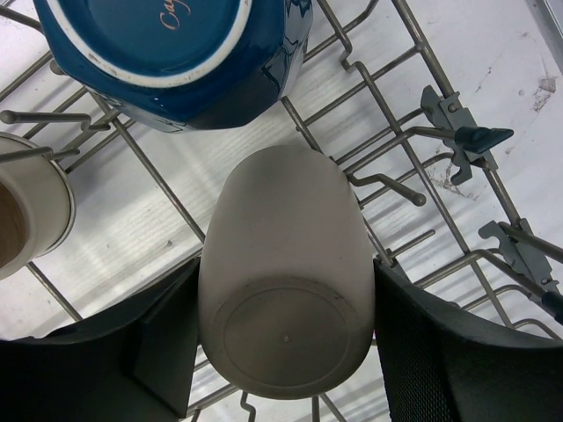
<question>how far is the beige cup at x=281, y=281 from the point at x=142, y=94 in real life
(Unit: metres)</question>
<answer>approx. 0.061 metres</answer>
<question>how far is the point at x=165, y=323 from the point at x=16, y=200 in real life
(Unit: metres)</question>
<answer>approx. 0.121 metres</answer>
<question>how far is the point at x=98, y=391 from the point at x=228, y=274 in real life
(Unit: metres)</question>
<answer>approx. 0.046 metres</answer>
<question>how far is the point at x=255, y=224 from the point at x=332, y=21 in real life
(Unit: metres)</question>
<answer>approx. 0.157 metres</answer>
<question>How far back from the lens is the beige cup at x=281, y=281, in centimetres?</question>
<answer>approx. 9.7 centimetres</answer>
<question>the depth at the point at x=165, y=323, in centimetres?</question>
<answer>approx. 9.3 centimetres</answer>
